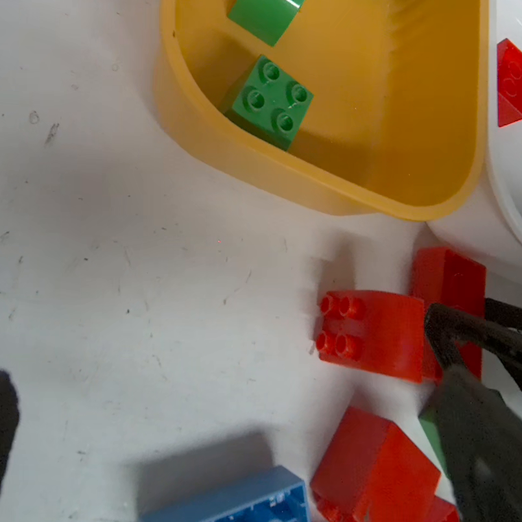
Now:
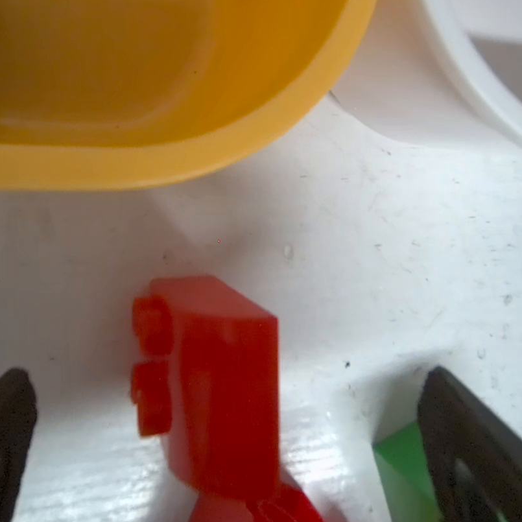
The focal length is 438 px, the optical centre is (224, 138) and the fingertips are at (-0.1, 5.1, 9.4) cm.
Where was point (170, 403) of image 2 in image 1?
[363, 342]
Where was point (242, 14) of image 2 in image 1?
[391, 166]
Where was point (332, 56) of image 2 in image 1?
[461, 196]
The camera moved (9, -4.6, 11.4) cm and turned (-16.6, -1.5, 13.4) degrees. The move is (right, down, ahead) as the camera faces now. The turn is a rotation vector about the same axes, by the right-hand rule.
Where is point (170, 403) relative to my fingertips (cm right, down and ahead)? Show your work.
Same point in image 1: (363, 342)
Lens distortion: small
Without the rotation = (363, 342) rotated by (16.6, 1.5, -13.4) degrees = (391, 169)
Parallax in y = 169 − 403 = -234 px
Pixels from centre = 169 − 138 = 31 px
Depth = (focal length × move down − pixels from centre × move ahead) / parallax = (438 × (-4.6) − 31 × 11.4) / (-234) = (-2014.8 − 353.4) / (-234) = -2368.2 / (-234) = 10.1 cm
Right of the camera ≈ -1.2 cm
Down from the camera ≈ 5.7 cm
Offset = (right, down, depth) − fingertips = (-1.2, 5.7, 10.1) − (-0.1, 5.1, 9.4) = (-1.1, 0.6, 0.7) cm
Would closing now pinch that exact spot? yes
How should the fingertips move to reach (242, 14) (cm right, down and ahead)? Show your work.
Same point in image 1: (391, 166)
Lens distortion: small
Without the rotation = (391, 166) rotated by (16.6, 1.5, -13.4) degrees = (398, -5)
Parallax in x = 398 − 242 = 156 px
Pixels from centre = 398 − 224 = 174 px
Depth = (focal length × move right − pixels from centre × move ahead) / parallax = (438 × 9 − 174 × 11.4) / 156 = (3942 − 1983.6) / 156 = 1958.4 / 156 = 12.6 cm
Right of the camera ≈ 0.5 cm
Down from the camera ≈ -3.3 cm
Offset = (right, down, depth) − fingertips = (0.5, -3.3, 12.6) − (-0.1, 5.1, 9.4) = (0.6, -8.4, 3.2) cm
Would closing now pinch that exact spot? no
